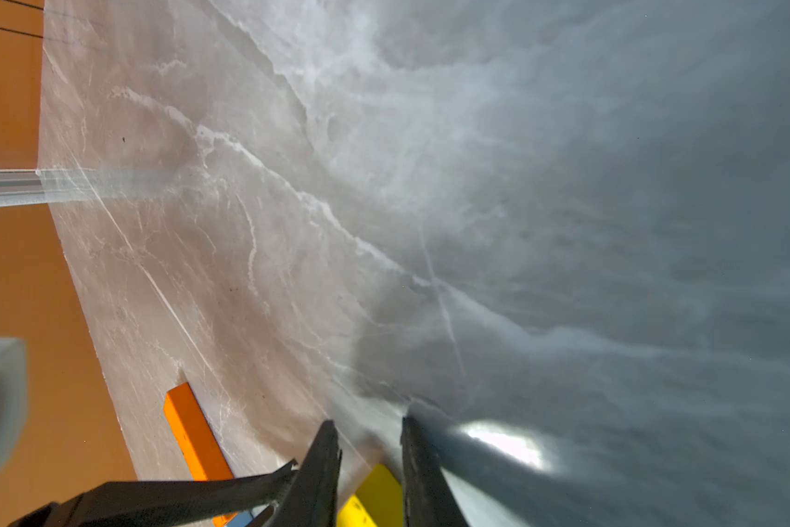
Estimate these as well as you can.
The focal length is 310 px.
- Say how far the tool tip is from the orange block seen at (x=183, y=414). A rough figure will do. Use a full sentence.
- The distance from the fingertips to the orange block seen at (x=183, y=414) is 18 cm.
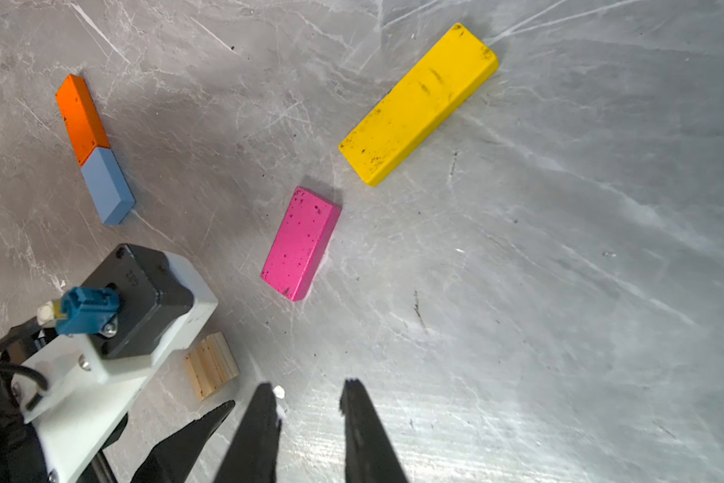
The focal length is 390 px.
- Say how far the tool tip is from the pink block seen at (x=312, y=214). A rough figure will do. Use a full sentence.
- The distance from the fingertips to the pink block seen at (x=312, y=214) is 14 cm.
